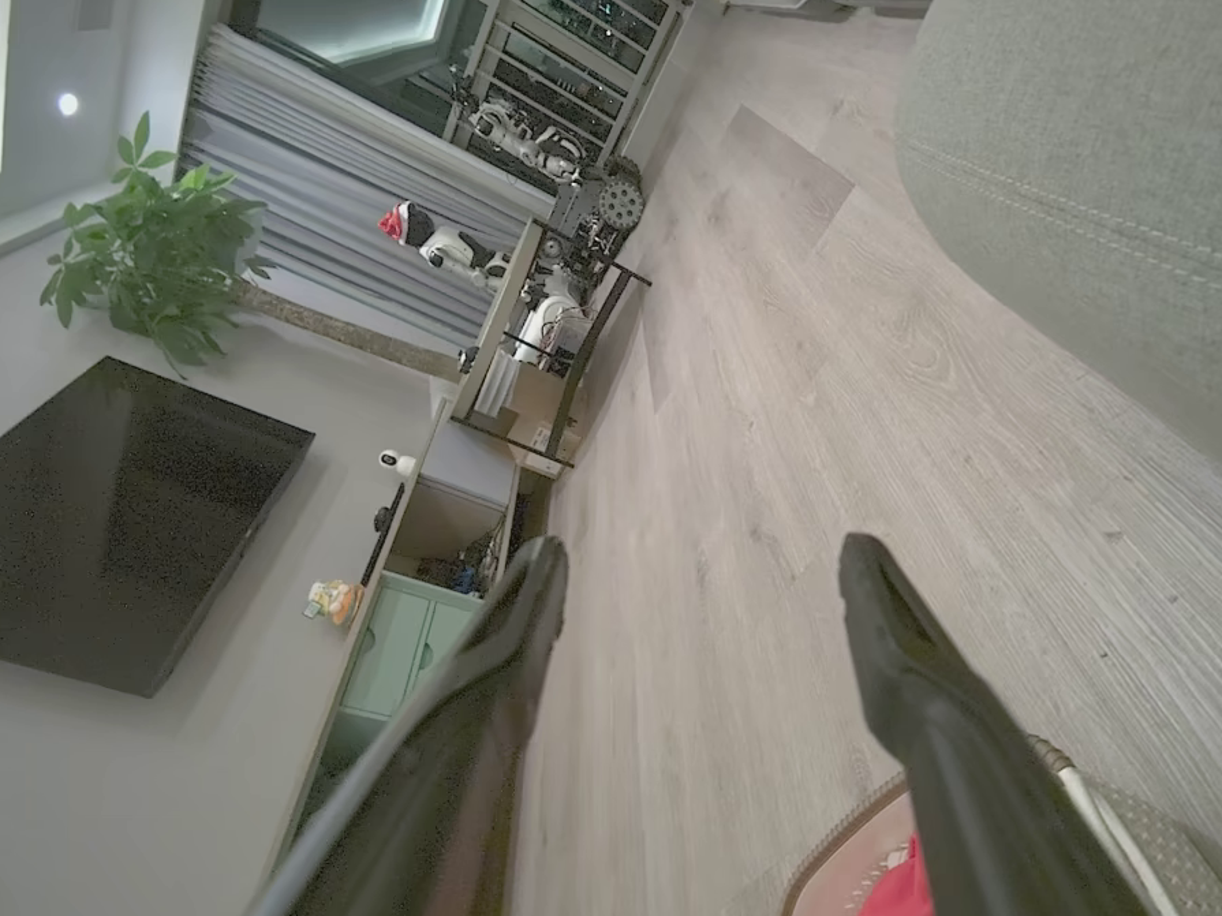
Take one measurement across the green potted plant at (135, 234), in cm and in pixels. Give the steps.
Physical size ≈ 85.0 cm
Edge pixels: (73, 202), (240, 288)
Size in pixels = √((240 - 73)² + (288 - 202)²) = 188 px
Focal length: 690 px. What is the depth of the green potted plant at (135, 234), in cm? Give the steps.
Distance from the camera = focal length × physical size / size in pixels = 690 × 85.0 / 188 = 312.0 cm
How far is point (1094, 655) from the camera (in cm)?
55.4
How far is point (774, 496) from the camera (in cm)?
111.9
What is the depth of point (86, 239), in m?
2.983
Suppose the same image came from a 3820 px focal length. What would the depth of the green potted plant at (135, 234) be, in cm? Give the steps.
Distance from the camera = focal length × physical size / size in pixels = 3820 × 85.0 / 188 = 1727.1 cm
